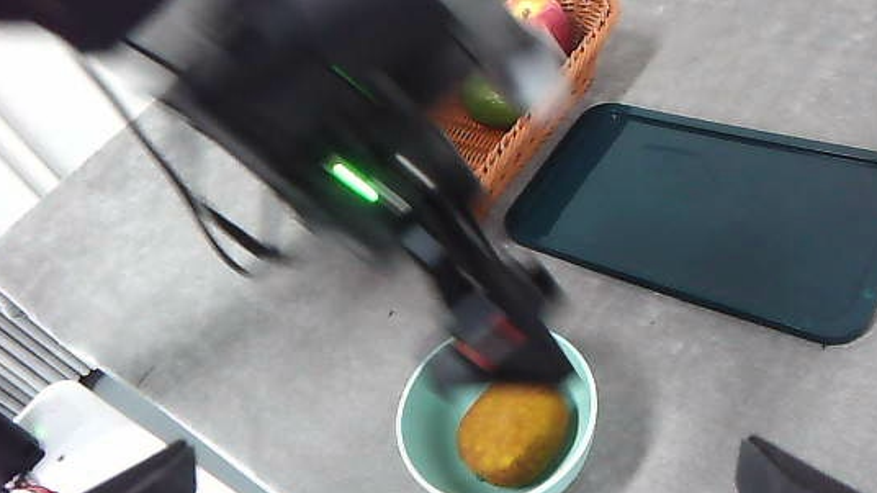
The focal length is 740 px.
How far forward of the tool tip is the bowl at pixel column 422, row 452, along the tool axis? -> 266 millimetres
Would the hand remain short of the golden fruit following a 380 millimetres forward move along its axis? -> No
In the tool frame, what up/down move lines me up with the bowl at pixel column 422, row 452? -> Down: 178 millimetres
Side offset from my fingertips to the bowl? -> Left: 26 millimetres
